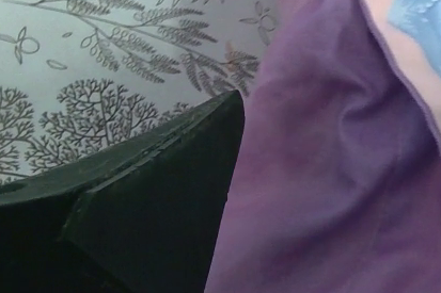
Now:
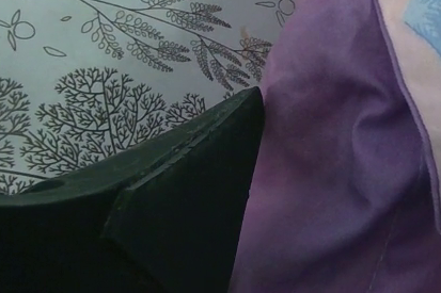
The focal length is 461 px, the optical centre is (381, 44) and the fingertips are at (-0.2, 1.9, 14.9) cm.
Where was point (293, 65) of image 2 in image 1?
[283, 67]
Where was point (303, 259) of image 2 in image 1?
[297, 238]
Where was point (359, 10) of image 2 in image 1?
[342, 17]
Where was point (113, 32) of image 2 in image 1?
[110, 47]
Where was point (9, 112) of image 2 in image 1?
[15, 120]
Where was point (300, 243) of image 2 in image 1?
[294, 226]
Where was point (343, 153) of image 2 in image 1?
[330, 145]
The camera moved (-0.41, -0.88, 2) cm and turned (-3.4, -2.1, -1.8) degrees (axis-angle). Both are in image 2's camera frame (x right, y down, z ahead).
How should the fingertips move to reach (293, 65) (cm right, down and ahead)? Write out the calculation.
Match in image 1: (283, 67)
Lens distortion: small
Corrected for the turn = (283, 67) rotated by (3.4, 2.1, 1.8) degrees = (300, 37)
Shift in y = 37 − 65 = -28 px
Pixels from centre = 37 − 44 = -7 px
Depth = (focal length × move down − pixels from centre × move ahead) / shift = (461 × (-0.88) − (-7) × 2) / (-28) = (-405.68 − (-14)) / (-28) = -391.68 / (-28) = 14.0 cm
Right of the camera = (x − centre x) × depth / focal length = (293 − 381) × 14.0 / 461 = -2.7 cm
Down from the camera = (y − centre y) × depth / focal length = (65 − 44) × 14.0 / 461 = 0.6 cm
Offset = (right, down, depth) − fingertips = (-2.7, 0.6, 14.0) − (-0.2, 1.9, 14.9) = (-2.5, -1.3, -0.9) cm
Between the fingers? maybe
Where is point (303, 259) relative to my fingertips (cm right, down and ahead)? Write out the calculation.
Match in image 1: (297, 238)
Lens distortion: small
Corrected for the turn = (297, 238) rotated by (3.4, 2.1, 1.8) degrees = (311, 203)
Shift in y = 203 − 259 = -56 px
Pixels from centre = 203 − 44 = 159 px
Depth = (focal length × move down − pixels from centre × move ahead) / shift = (461 × (-0.88) − 159 × 2) / (-56) = (-405.68 − 318) / (-56) = -723.68 / (-56) = 12.9 cm
Right of the camera = (x − centre x) × depth / focal length = (303 − 381) × 12.9 / 461 = -2.2 cm
Down from the camera = (y − centre y) × depth / focal length = (259 − 44) × 12.9 / 461 = 6.0 cm
Offset = (right, down, depth) − fingertips = (-2.2, 6.0, 12.9) − (-0.2, 1.9, 14.9) = (-2.0, 4.1, -2.0) cm
Between the fingers? maybe
